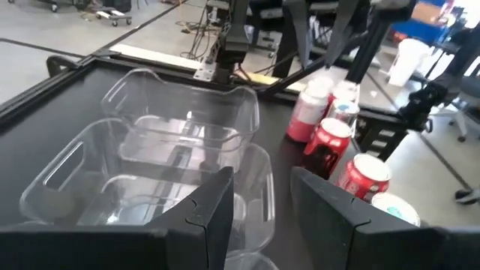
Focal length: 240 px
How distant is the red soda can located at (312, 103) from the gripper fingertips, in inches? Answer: 17.2 in
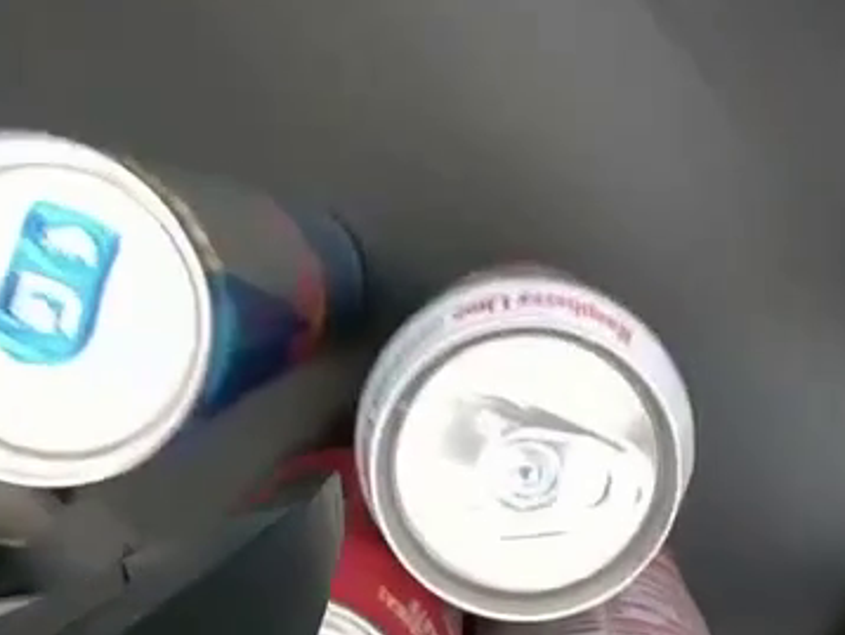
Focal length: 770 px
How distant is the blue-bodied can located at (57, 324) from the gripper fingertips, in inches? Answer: 3.6 in
